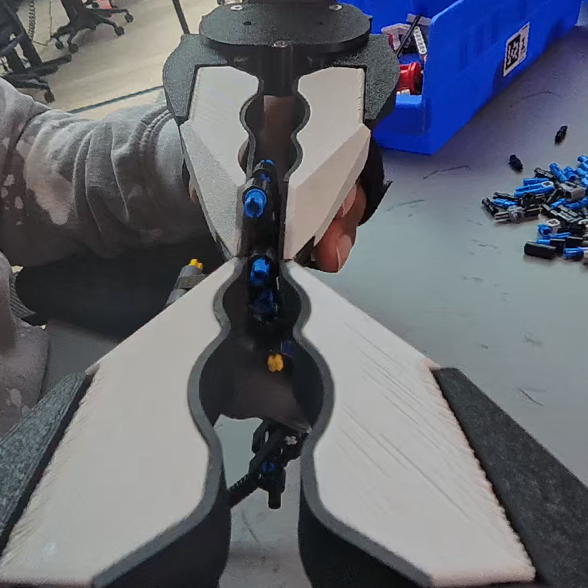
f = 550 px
1. Say whether point (376, 298) sits closer to the lens than point (36, 282) does.
a. No
b. Yes
b
2. So how far away from us is point (184, 227) in this picture?
a. 363 mm
b. 178 mm
c. 743 mm
a
3. What distance is point (537, 427) from the camera at?
a. 54 mm
b. 25 mm
c. 244 mm
d. 115 mm
c
4. Not the pixel distance, the real one: how far is point (246, 524) from point (184, 227)?
a. 201 mm
b. 95 mm
a
